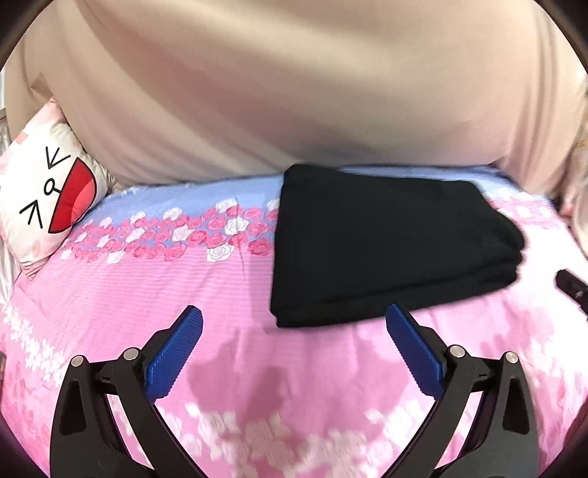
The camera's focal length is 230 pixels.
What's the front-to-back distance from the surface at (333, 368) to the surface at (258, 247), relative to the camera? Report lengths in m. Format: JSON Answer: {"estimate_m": 0.116}
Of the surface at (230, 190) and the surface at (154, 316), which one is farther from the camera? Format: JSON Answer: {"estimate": "surface at (230, 190)"}
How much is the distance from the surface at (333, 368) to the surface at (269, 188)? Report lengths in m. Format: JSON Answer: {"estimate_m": 0.300}
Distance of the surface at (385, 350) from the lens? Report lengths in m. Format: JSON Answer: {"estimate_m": 0.167}
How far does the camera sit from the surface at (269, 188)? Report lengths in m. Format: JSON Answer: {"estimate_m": 0.380}
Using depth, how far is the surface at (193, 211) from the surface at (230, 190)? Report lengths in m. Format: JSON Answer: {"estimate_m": 0.077}
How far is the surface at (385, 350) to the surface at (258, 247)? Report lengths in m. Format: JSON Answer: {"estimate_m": 0.186}
